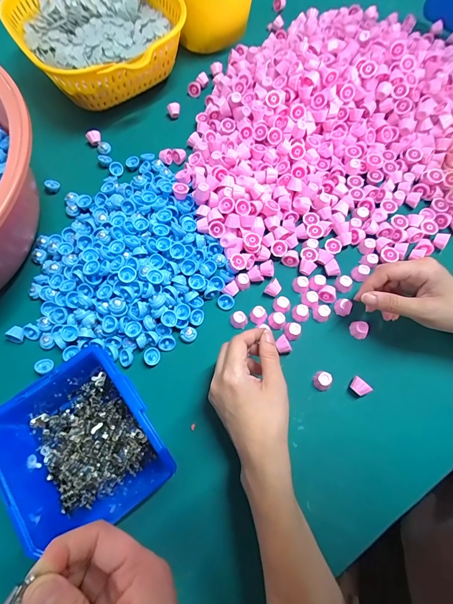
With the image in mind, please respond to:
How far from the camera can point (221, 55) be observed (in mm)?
516

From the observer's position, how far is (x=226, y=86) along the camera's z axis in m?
0.469

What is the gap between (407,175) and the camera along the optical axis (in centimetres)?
45.4

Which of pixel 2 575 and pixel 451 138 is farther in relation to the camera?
pixel 451 138

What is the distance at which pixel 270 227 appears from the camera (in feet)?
1.369

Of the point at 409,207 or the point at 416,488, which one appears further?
the point at 409,207

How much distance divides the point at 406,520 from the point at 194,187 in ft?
1.419

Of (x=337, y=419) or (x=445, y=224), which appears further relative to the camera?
(x=445, y=224)

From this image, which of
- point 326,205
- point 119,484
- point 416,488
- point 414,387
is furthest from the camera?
point 326,205

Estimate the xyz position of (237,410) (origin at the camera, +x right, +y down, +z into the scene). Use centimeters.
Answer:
(0.9, 9.6, 28.9)

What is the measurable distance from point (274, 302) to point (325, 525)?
9.02 inches

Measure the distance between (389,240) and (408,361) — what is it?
0.495 feet

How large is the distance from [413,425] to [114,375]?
1.041 ft

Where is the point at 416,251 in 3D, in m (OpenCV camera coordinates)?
(0.234, -0.063, 0.412)

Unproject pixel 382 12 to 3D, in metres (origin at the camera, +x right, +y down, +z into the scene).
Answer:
(0.280, -0.522, 0.585)

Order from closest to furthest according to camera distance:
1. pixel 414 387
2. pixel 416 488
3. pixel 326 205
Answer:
pixel 416 488
pixel 414 387
pixel 326 205

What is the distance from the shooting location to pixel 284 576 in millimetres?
266

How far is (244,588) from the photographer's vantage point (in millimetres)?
312

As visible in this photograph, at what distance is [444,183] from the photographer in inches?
17.43

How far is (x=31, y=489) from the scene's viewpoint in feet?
0.920

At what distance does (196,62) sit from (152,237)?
1.116ft

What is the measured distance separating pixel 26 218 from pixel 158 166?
18.7cm

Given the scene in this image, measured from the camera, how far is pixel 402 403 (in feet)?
1.217
